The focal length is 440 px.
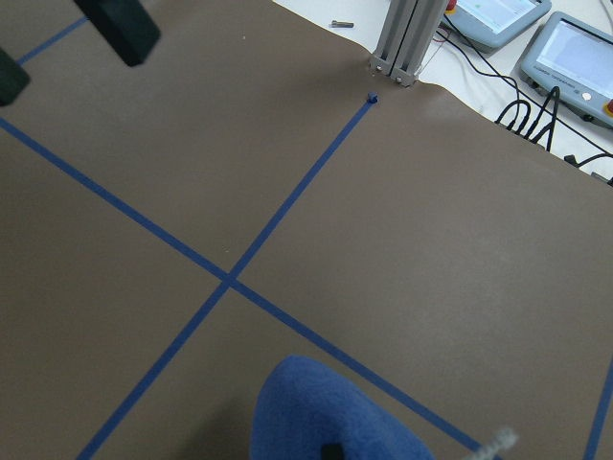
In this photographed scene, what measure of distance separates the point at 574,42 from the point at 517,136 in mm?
401

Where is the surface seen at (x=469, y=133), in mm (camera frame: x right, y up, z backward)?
(223, 131, -610)

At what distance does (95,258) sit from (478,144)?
0.498 metres

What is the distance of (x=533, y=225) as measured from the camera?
55.1 cm

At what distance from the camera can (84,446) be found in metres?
0.387

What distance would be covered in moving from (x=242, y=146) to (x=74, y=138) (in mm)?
201

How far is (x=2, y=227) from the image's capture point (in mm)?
470

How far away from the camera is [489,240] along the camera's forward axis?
53.4cm

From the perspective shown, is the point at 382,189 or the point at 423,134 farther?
the point at 423,134

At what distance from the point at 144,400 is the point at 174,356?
46mm

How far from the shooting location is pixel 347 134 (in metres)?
0.584

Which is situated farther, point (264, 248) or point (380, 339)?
point (264, 248)

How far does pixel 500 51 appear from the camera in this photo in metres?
0.853

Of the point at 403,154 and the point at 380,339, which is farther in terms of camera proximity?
the point at 403,154

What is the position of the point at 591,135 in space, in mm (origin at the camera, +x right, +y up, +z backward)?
(499, 163, -776)

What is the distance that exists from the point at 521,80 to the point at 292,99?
481mm

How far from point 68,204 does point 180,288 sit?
0.163 metres

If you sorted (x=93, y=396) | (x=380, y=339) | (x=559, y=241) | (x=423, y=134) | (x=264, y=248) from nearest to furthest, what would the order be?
(x=93, y=396) → (x=380, y=339) → (x=264, y=248) → (x=559, y=241) → (x=423, y=134)

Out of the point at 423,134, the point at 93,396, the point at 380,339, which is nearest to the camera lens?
the point at 93,396

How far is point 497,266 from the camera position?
51.9cm

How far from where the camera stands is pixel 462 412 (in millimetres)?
438

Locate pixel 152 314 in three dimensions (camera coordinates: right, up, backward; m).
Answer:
(-0.156, -0.087, -0.447)

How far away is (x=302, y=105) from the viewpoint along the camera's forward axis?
59.8 centimetres
